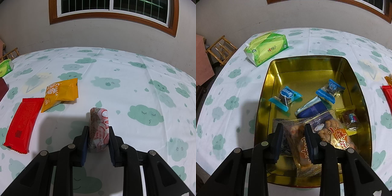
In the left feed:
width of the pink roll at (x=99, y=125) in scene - 0.9 inches
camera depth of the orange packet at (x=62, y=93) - 5.7 inches
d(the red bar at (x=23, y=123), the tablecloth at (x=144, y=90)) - 9.9 inches
